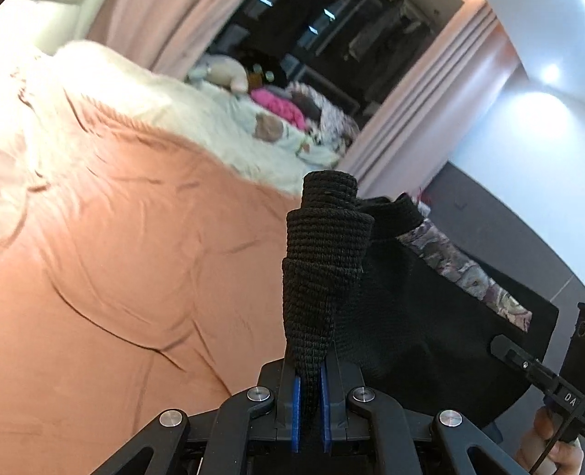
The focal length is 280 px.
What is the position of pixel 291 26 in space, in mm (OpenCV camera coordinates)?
(-30, -1449, 1542)

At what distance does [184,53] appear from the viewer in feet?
3.717

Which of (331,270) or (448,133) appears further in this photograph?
(448,133)

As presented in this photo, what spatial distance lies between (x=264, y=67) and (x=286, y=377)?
222.5 centimetres

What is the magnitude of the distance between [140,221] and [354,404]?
24.73 inches

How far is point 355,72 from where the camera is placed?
193.2cm

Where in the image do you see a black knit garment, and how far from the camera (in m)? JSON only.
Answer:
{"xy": [329, 268], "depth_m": 0.091}

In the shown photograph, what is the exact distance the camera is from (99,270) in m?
0.409

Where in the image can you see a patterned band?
[467, 277]

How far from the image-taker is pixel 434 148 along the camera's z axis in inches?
70.52

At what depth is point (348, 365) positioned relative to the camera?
3.47 inches

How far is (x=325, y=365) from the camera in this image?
88mm

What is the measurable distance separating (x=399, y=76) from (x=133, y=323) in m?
2.115

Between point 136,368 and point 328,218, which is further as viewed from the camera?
point 136,368

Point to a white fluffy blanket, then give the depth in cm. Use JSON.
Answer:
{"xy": [168, 107], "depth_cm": 87.3}

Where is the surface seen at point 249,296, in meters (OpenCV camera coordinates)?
(-0.095, 0.128, 0.604)

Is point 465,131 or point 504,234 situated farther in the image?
point 465,131

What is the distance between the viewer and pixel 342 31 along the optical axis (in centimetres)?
193.2

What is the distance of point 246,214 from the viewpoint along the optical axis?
869 millimetres

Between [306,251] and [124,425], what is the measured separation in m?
0.353
